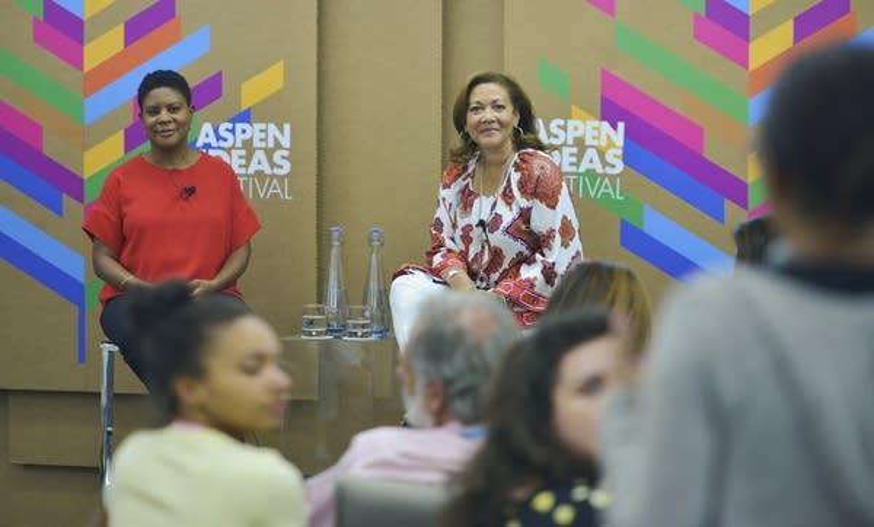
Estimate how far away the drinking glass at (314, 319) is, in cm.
1004.9
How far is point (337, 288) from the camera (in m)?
10.10
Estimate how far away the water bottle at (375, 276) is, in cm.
1014.2
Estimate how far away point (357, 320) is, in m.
9.94
